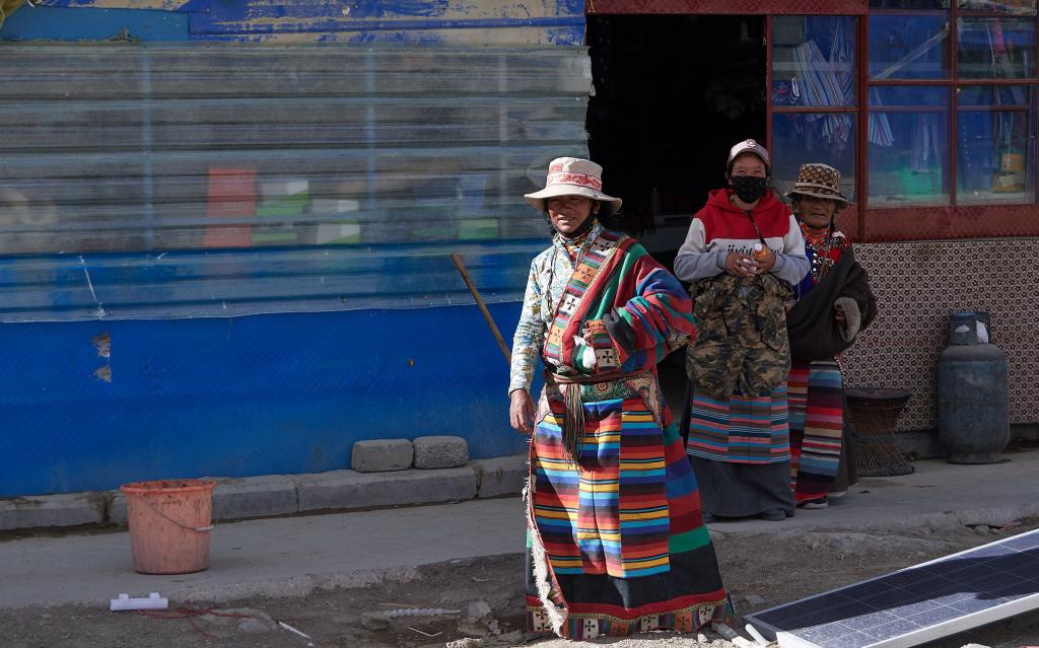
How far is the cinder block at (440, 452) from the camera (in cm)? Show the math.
Opposite edges: (412, 453), (469, 451)
Physical size: about 29.9 cm
Size in pixels = sqrt((469 - 412)^2 + (453 - 451)^2) = 57 px
Focal length: about 1440 px
Depth = focal length * physical size / size in pixels = 1440 * 29.9 / 57 = 755.4 cm
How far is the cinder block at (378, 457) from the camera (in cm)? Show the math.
Opposite edges: (351, 456), (413, 455)
Physical size: about 32.9 cm
Size in pixels = sqrt((413 - 351)^2 + (456 - 455)^2) = 62 px
Depth = focal length * physical size / size in pixels = 1440 * 32.9 / 62 = 764.1 cm
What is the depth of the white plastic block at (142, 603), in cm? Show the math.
Opposite edges: (109, 603), (168, 601)
Physical size: about 23.2 cm
Size in pixels = sqrt((168 - 109)^2 + (603 - 601)^2) = 59 px
Depth = focal length * physical size / size in pixels = 1440 * 23.2 / 59 = 566.2 cm
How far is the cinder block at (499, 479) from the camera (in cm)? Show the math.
Opposite edges: (471, 465), (527, 466)
Physical size: about 30.1 cm
Size in pixels = sqrt((527 - 471)^2 + (466 - 465)^2) = 56 px
Depth = focal length * physical size / size in pixels = 1440 * 30.1 / 56 = 774.0 cm
